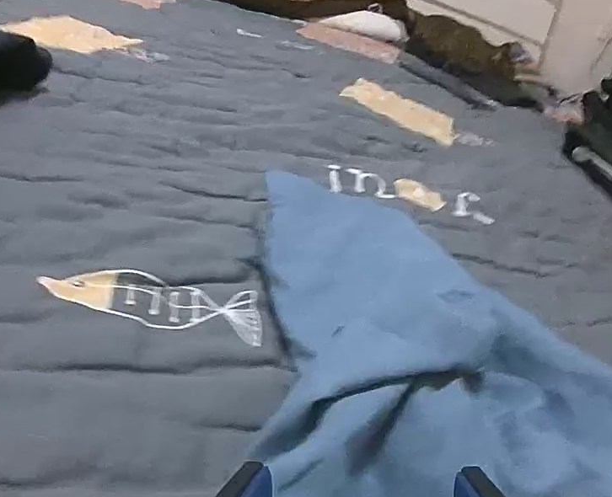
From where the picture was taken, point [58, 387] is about 0.288 meters away.
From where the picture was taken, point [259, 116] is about 0.739 meters away.
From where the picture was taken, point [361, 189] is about 0.638 meters away.
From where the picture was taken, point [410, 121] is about 0.979 meters away.
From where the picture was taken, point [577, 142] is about 1.144 meters away.
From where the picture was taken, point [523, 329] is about 0.393 meters away.
